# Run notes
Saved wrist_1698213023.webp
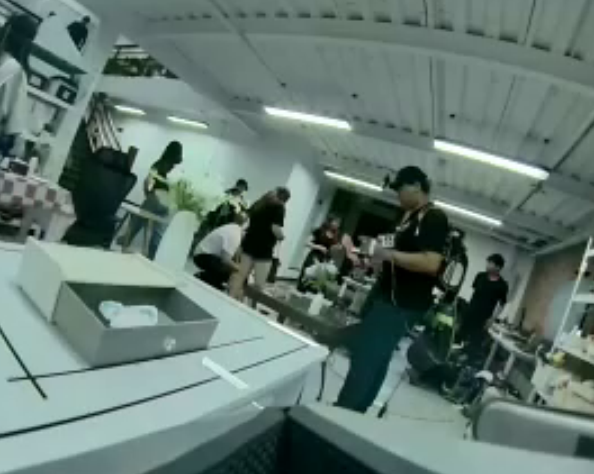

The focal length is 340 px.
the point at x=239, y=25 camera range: 3.03 m
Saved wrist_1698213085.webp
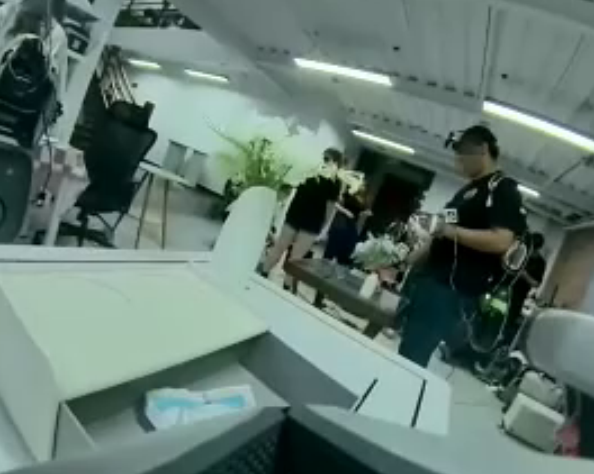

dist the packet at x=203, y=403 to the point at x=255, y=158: 0.35 m
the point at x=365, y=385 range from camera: 0.48 m
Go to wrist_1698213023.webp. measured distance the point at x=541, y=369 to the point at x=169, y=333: 3.14 m
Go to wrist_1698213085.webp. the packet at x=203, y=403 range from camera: 0.26 m
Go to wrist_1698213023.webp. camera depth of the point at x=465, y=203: 4.74 m
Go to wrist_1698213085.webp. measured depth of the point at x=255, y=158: 0.49 m
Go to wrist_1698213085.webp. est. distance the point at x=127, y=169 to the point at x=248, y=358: 2.30 m
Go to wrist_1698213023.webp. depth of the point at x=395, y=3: 2.18 m
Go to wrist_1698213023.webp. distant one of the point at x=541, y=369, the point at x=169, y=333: the point at x=541, y=369
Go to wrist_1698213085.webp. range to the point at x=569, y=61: 2.17 m
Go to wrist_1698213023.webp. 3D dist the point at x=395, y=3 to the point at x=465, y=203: 3.31 m
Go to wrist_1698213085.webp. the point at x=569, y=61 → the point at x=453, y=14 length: 1.03 m
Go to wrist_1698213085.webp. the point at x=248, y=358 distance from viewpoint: 0.37 m
